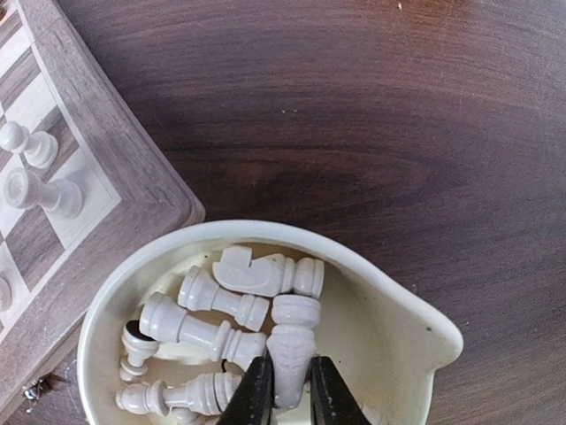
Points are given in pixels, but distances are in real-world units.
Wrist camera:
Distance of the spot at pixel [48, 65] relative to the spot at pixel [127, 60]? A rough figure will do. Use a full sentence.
A straight line from the spot at pixel [127, 60] to the spot at pixel [48, 65] would be 4 centimetres long.
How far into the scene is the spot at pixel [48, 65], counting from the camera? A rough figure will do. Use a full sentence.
Measured from the camera, the spot at pixel [48, 65] is 11 centimetres away.
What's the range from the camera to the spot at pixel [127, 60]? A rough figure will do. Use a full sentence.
Relative to the camera, the spot at pixel [127, 60] sits at a depth of 13 centimetres.
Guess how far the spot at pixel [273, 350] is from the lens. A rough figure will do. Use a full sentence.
The distance between the camera and the spot at pixel [273, 350] comes out to 9 centimetres.
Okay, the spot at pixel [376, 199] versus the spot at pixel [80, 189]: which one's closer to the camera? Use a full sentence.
Between the spot at pixel [80, 189] and the spot at pixel [376, 199], the nearer to the camera turns out to be the spot at pixel [80, 189].
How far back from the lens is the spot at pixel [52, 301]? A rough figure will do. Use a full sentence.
The distance from the camera to the spot at pixel [52, 301] is 9 centimetres.
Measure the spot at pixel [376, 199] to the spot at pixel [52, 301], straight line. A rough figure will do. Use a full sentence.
The distance from the spot at pixel [376, 199] to the spot at pixel [52, 301] is 15 centimetres.
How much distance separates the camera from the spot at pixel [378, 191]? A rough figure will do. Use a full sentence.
From where the picture was taken, the spot at pixel [378, 191] is about 13 centimetres away.
